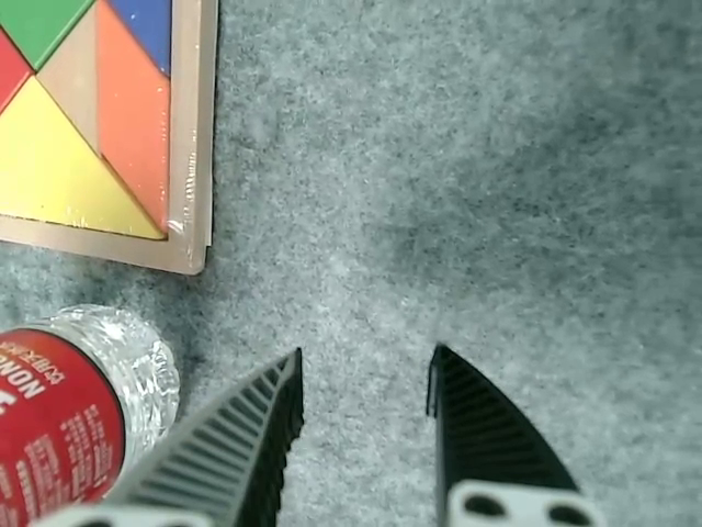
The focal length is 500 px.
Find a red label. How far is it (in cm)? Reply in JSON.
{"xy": [61, 423], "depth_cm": 12.6}
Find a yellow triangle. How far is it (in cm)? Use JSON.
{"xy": [55, 181], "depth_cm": 16.4}
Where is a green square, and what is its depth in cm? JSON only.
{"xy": [37, 24], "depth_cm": 15.2}
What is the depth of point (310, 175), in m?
0.153
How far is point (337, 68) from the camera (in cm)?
14.5
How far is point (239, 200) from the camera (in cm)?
16.0
